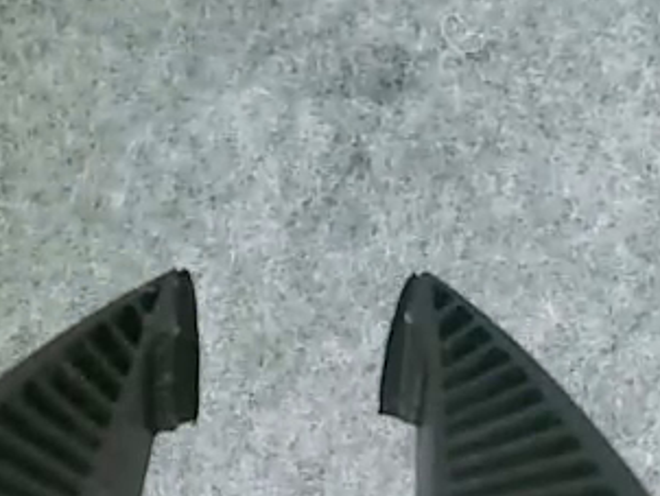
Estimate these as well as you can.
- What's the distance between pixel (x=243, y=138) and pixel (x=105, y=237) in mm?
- 34 millimeters
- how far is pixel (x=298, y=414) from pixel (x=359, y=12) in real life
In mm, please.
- 84 millimeters
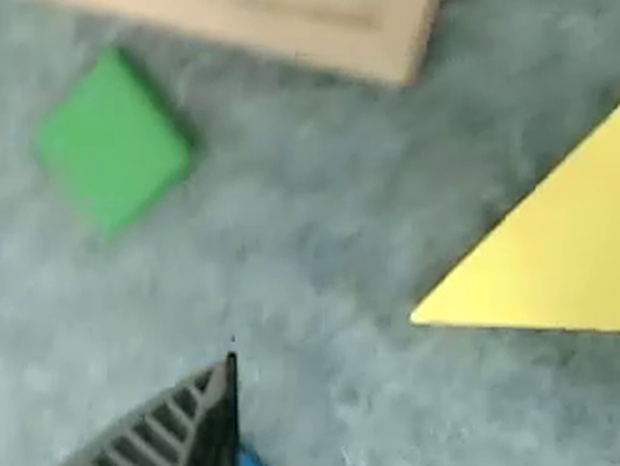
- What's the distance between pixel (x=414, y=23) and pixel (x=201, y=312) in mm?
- 98 millimeters
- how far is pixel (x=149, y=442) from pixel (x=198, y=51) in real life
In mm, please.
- 136 millimeters
